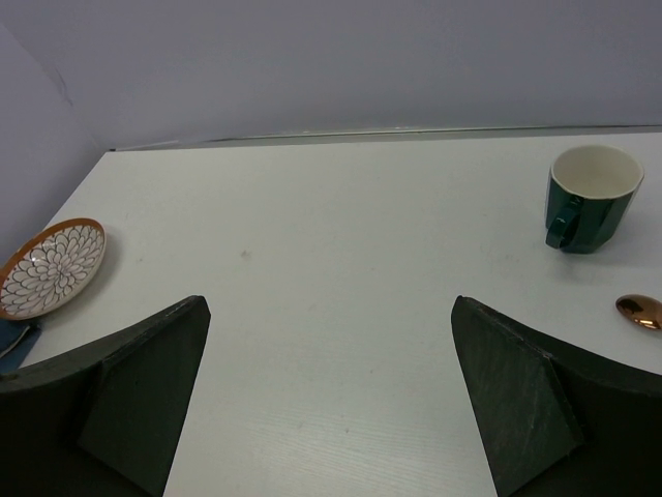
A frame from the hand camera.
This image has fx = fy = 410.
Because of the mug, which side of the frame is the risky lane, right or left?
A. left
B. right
B.
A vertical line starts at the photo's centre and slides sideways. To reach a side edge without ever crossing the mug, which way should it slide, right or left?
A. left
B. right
A.
